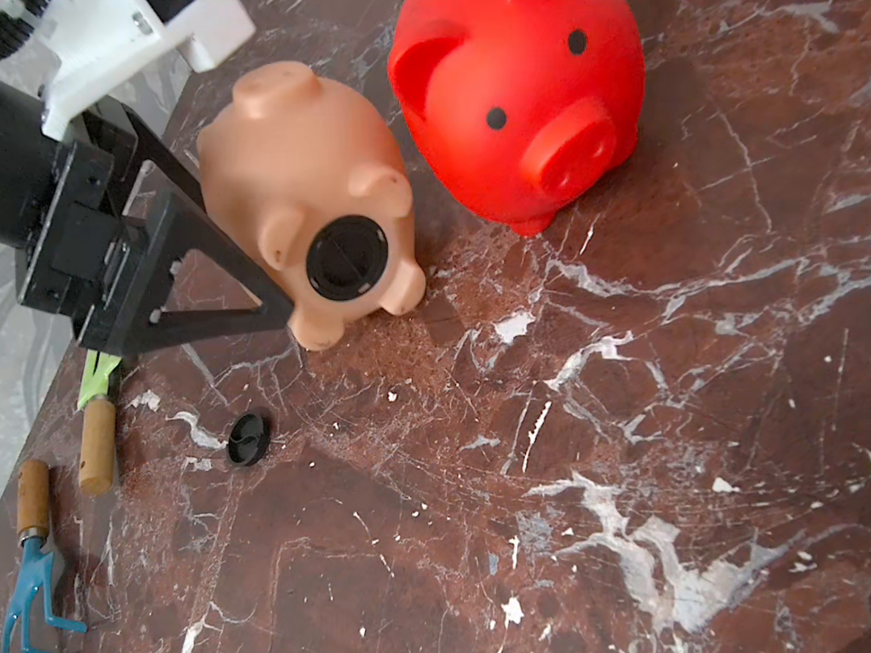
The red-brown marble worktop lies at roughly 0.187 m from the camera.
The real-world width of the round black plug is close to 0.042 m.
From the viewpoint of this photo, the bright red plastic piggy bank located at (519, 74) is 0.198 m away.
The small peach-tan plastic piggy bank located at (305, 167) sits 0.254 m from the camera.
